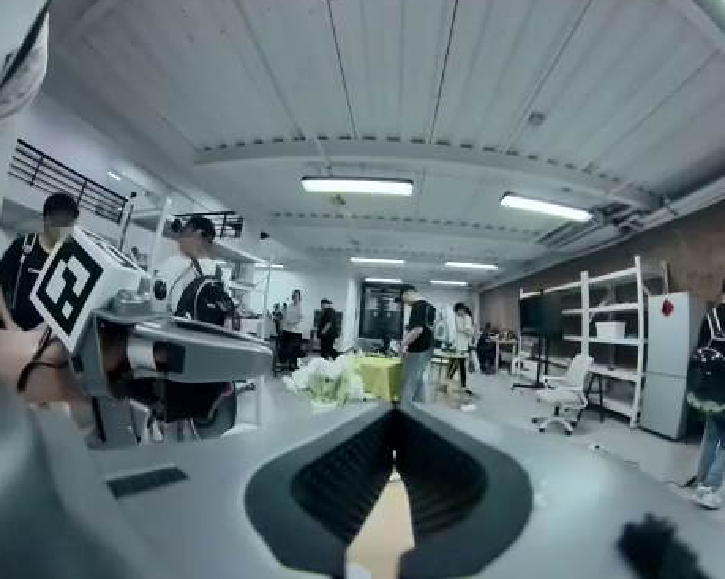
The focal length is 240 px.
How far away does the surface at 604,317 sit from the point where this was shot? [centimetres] 253 cm
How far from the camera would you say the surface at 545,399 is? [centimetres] 198 cm
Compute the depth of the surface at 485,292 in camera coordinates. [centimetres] 523 cm
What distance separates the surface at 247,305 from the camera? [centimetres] 348 cm
